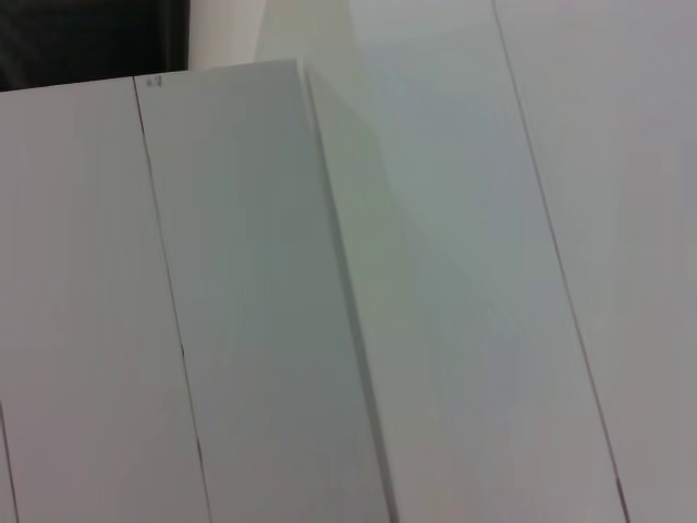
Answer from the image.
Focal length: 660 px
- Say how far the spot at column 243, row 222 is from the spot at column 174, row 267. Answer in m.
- About 0.18m.
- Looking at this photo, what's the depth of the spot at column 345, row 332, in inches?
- Approximately 56in.
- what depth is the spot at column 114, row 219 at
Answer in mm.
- Around 1441mm.
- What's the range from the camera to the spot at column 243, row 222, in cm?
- 146cm or so.
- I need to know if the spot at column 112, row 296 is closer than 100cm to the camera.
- nope
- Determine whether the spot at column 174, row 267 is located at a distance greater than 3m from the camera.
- nope
